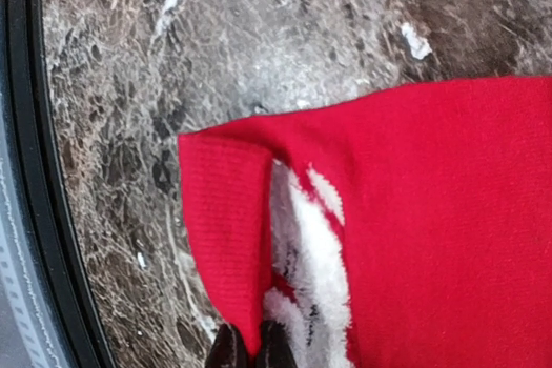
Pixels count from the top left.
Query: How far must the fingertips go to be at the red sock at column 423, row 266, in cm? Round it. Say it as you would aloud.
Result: Four centimetres
